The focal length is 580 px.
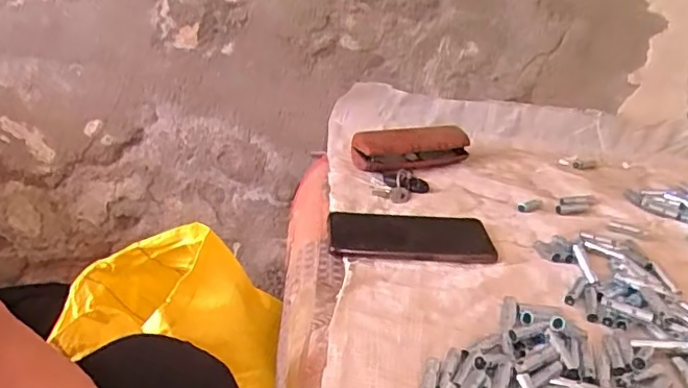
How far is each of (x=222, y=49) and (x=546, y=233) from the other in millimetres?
477

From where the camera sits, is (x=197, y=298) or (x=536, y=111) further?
(x=536, y=111)

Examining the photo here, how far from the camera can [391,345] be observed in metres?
0.427

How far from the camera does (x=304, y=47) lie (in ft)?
2.607

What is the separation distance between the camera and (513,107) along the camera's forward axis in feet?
2.732

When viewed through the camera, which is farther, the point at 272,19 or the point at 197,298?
the point at 272,19

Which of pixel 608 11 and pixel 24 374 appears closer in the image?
pixel 24 374

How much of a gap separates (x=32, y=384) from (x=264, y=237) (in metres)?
0.626

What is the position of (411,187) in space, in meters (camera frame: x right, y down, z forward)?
(0.081, -0.008, 0.704)

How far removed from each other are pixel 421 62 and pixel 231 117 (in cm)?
28.0

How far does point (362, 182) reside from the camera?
0.713 meters

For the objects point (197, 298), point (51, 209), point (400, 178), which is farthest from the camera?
point (51, 209)

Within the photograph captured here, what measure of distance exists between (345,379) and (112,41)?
60.0cm

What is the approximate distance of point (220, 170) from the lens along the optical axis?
87.7 cm

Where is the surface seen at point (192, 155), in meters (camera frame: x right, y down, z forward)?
(-0.225, -0.056, 0.865)

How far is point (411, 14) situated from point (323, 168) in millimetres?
231

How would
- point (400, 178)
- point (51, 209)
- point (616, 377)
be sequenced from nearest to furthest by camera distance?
point (616, 377)
point (400, 178)
point (51, 209)

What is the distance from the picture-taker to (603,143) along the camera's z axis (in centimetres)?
84.6

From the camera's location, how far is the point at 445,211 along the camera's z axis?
65.3 cm

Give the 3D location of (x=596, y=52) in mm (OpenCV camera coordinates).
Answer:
(349, -195, 804)

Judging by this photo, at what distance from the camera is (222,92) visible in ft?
2.691

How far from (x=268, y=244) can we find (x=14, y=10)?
47.7 centimetres

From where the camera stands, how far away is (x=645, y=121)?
867mm
